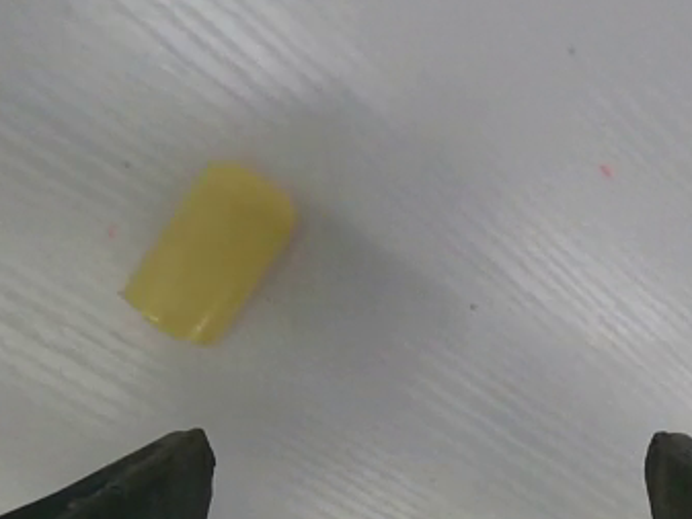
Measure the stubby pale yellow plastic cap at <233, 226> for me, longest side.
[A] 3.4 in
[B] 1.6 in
[B]
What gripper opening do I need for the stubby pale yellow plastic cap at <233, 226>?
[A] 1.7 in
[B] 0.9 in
[B]
